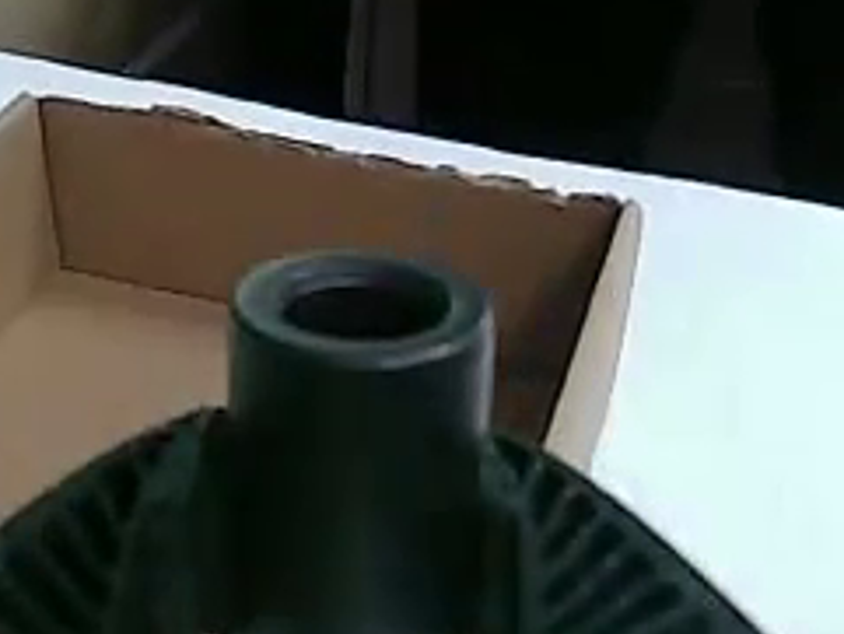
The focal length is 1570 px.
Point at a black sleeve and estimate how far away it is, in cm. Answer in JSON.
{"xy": [358, 618], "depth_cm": 12.7}
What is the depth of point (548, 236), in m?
0.390
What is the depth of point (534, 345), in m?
0.402
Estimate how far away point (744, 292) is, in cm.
41.8
